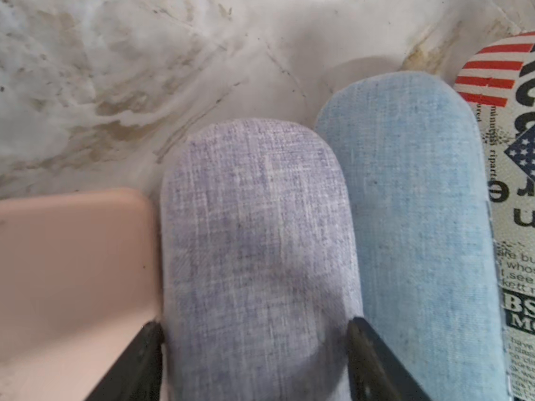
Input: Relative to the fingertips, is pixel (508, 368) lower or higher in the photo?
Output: In the photo, pixel (508, 368) appears lower than the fingertips.
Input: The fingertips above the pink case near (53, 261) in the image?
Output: No.
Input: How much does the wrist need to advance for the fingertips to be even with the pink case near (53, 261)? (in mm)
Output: It's 22 millimeters.
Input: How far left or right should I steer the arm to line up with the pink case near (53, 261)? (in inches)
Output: About 2.7 inches to the left.
